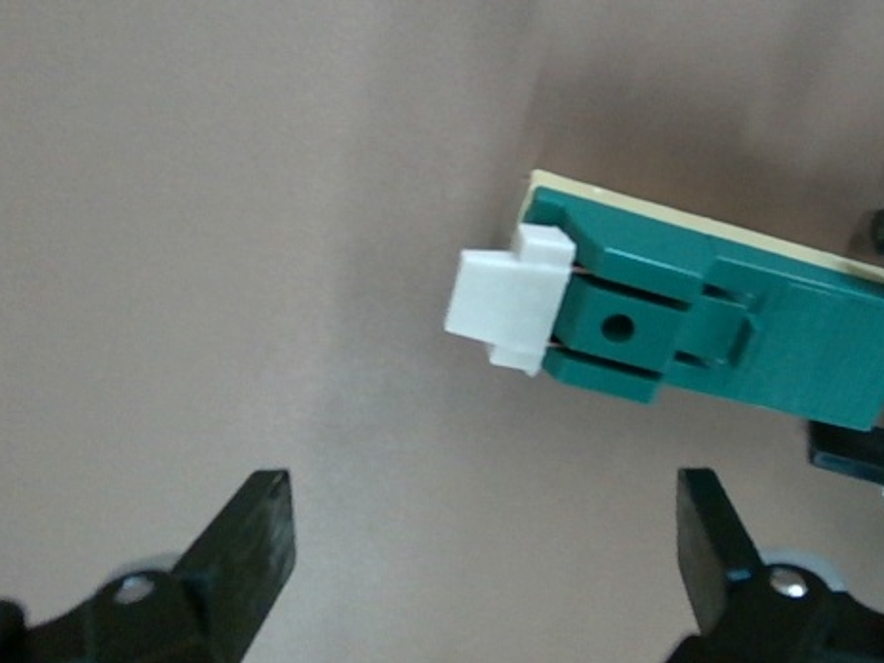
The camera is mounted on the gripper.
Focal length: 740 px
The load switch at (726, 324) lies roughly 0.084 m from the fingertips.
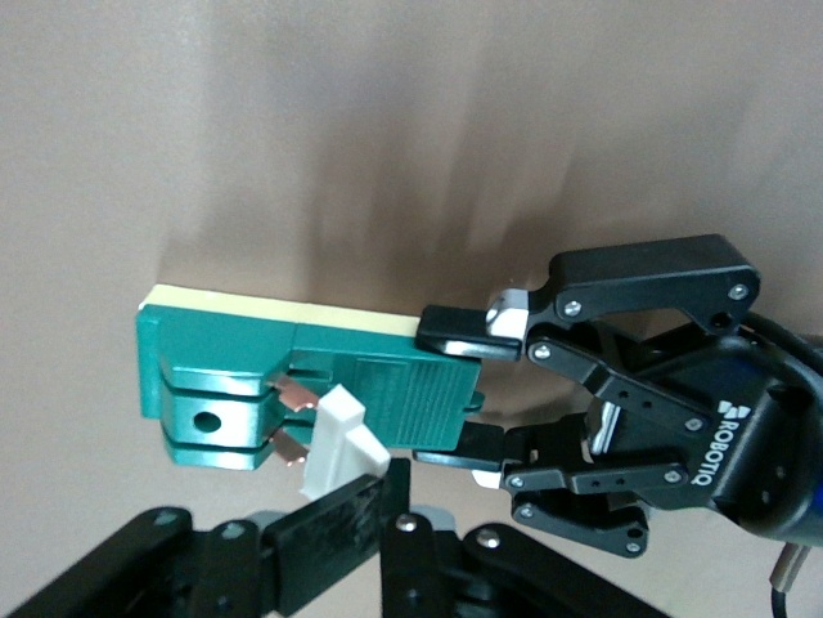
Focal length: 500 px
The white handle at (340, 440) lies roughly 0.027 m from the fingertips.
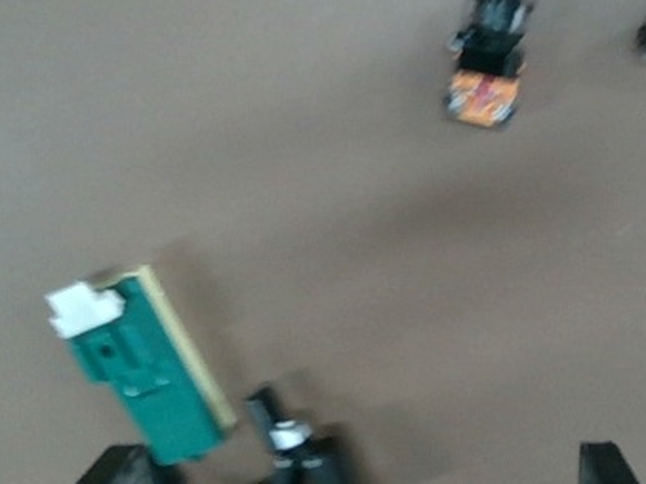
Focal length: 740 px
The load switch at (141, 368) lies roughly 0.314 m from the fingertips.
